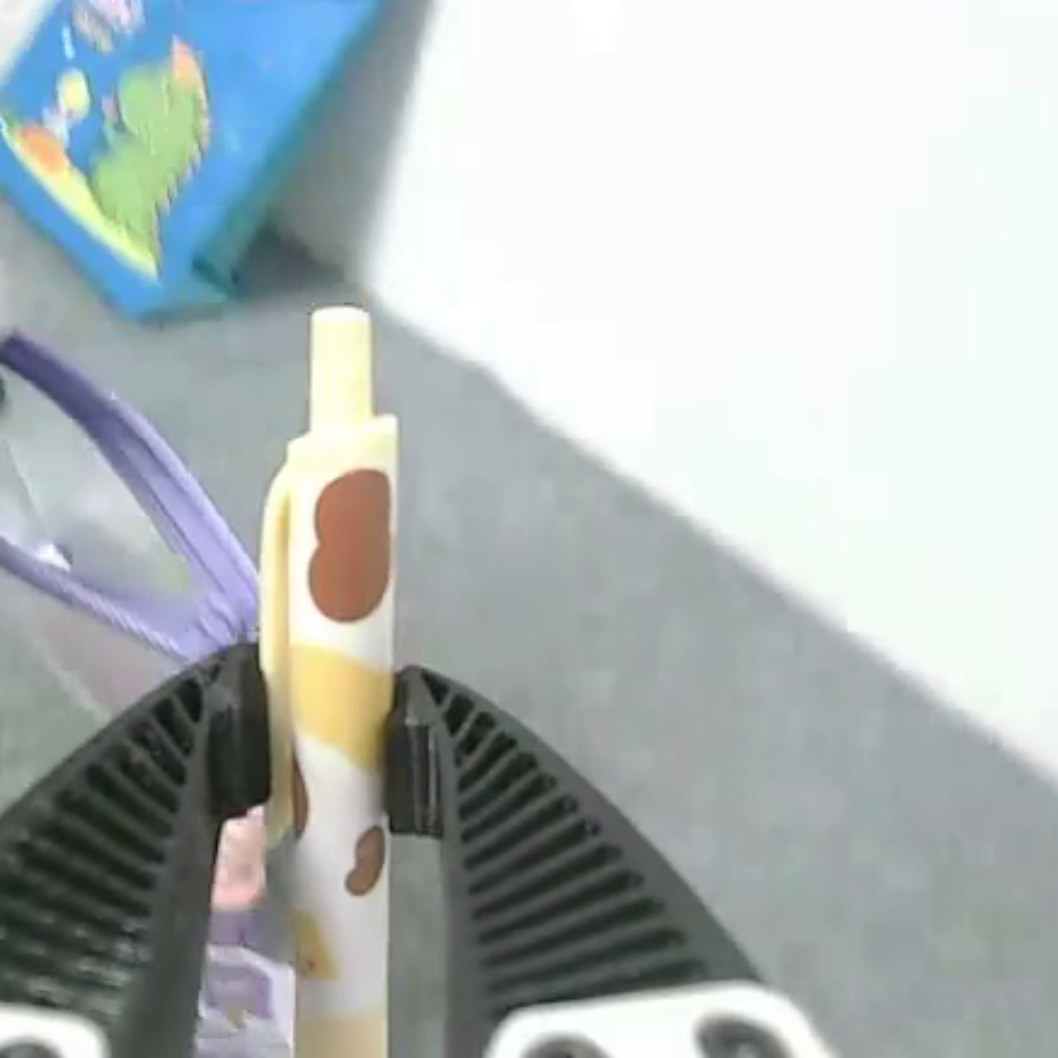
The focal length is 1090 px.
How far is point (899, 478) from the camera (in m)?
0.511
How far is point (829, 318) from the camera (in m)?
0.505
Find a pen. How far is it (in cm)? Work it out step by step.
Pixel: (335, 599)
Endpoints: (269, 682), (391, 682)
Apparent span = 391 - 269 = 122 px
Physical span: about 1.3 cm
Distance = focal length * physical span / apparent span = 1090 * 1.3 / 122 = 11.6 cm
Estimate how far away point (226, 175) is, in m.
0.583
